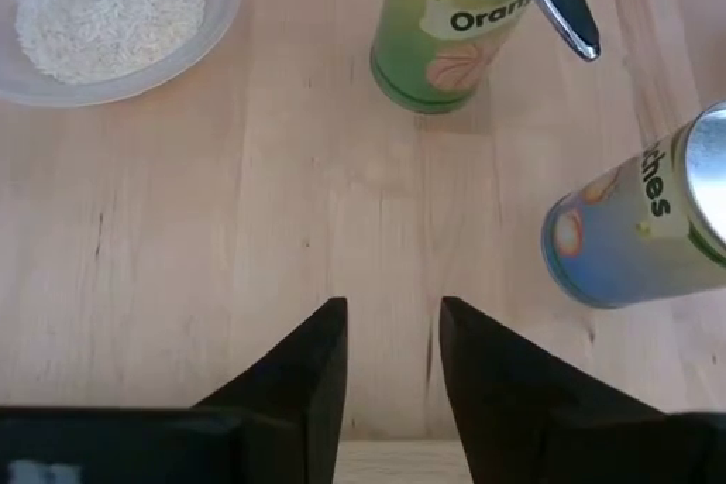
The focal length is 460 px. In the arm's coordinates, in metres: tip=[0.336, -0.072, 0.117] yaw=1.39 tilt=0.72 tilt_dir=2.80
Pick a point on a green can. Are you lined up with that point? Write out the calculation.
Green can: at (450, 17)
Where the gripper would land, going straight down: (336, 361)
Offset right in the image ≈ 0.039 m
Offset up in the image ≈ 0.134 m
Image right, in the arm's axes = (cos(yaw), sin(yaw)) = (cos(1.39), sin(1.39)) = (0.180, 0.984)
Image up, in the arm's axes = (-sin(yaw), cos(yaw)) = (-0.984, 0.180)
Move = offset right × image right + offset up × image up = 0.039 × (0.180, 0.984) + 0.134 × (-0.984, 0.180) = (-0.125, 0.062) m
Target = tip + move = (0.336, -0.072) + (-0.125, 0.062) = (0.211, -0.010) m
Length of the move = √((-0.125)² + 0.062²) = 0.140 m
Lined up (within 0.02 m)? 0.140 ≥ 0.02, so no
